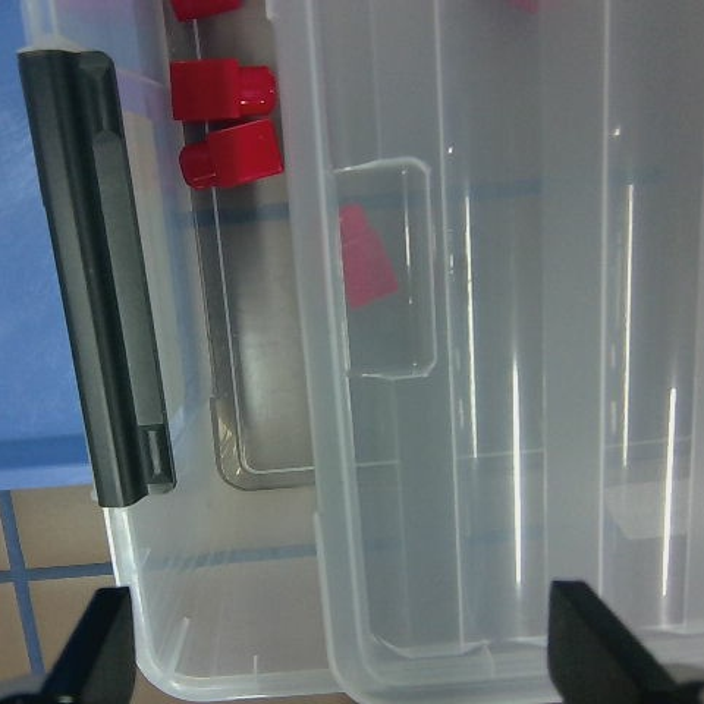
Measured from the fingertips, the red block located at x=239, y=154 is 0.283 metres away.
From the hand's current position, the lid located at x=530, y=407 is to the right.
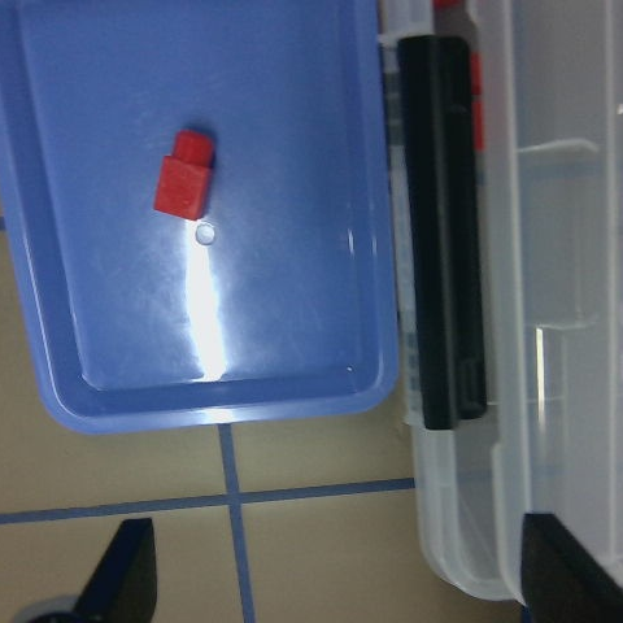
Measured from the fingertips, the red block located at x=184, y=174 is 0.301 metres away.
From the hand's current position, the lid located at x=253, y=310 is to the left.
